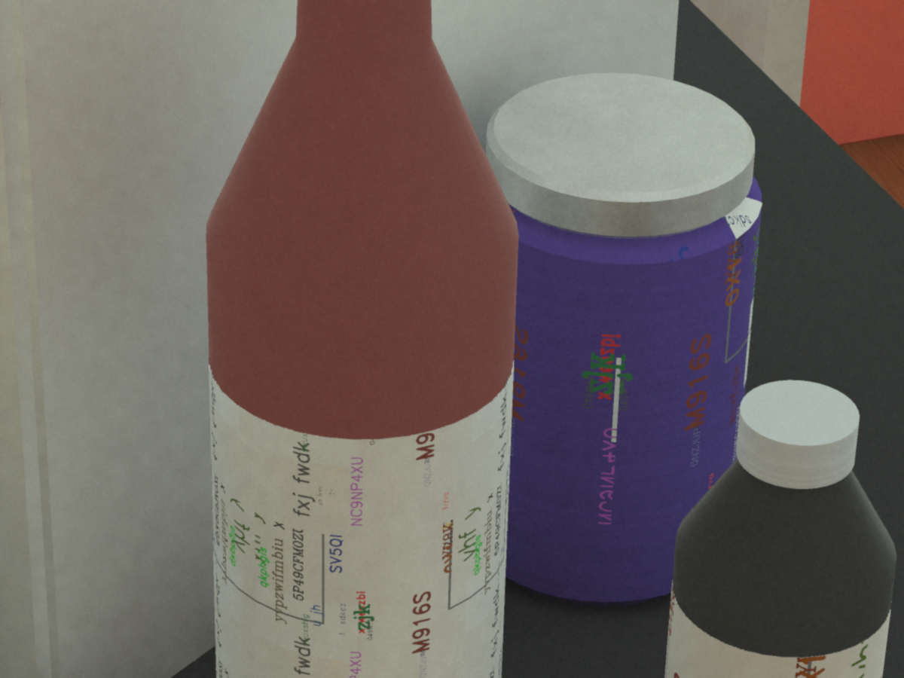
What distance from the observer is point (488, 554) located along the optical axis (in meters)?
0.752

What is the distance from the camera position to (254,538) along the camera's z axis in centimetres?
73.8

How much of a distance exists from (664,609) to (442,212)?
0.247m

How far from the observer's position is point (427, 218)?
27.27 inches

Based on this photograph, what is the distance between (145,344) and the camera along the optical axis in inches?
31.73

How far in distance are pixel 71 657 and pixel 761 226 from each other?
0.379 meters

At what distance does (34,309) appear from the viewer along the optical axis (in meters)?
0.765

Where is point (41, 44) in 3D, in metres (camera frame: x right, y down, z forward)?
(-0.101, -0.072, 0.729)

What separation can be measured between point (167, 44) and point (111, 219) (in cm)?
4.8

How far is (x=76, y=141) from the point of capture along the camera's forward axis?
2.470ft

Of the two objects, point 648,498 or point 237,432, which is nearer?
point 237,432

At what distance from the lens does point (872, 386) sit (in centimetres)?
101.5

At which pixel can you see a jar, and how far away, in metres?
(622, 323), 0.845 metres

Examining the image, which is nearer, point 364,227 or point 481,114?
point 364,227

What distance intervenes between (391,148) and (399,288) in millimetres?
33

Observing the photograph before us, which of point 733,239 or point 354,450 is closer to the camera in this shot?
point 354,450

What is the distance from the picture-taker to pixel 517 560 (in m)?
0.900

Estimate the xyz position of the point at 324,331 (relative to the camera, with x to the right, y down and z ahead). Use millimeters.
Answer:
(-30, -2, 696)
